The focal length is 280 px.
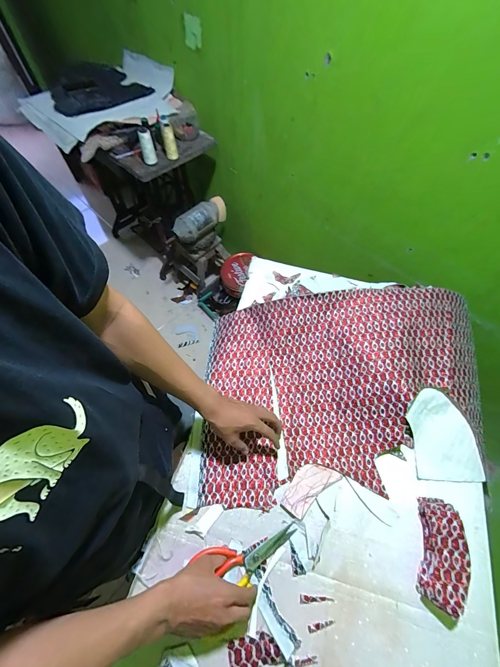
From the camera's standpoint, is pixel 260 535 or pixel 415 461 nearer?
pixel 260 535

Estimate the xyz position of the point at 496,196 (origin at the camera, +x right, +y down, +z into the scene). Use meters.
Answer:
(0.587, -0.326, 0.654)

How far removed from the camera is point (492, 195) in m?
0.658

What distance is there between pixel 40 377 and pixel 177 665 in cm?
52.4

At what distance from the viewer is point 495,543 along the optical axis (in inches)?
43.00

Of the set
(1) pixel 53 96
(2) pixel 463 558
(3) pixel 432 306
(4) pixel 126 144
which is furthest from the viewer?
(1) pixel 53 96

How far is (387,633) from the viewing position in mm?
446

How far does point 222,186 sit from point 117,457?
4.522 feet

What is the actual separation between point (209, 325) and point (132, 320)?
1204mm

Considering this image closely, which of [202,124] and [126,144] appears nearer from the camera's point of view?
[126,144]

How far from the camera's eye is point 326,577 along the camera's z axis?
0.480m

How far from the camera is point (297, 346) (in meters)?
0.667

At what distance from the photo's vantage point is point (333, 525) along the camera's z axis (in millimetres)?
519

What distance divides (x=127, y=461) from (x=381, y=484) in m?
0.489

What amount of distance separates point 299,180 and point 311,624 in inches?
47.72

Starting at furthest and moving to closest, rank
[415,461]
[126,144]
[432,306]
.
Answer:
[126,144] > [432,306] > [415,461]

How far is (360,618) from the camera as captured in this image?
45.5 centimetres

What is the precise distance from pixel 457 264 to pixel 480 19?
52.0 centimetres

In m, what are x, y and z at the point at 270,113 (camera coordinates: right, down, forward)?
(0.071, -0.758, 0.947)

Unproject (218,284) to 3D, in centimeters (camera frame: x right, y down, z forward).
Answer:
(-18.8, -29.3, 164.2)

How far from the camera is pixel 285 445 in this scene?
0.580 metres

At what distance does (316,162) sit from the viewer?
0.958 metres

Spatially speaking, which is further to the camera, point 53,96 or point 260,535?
point 53,96
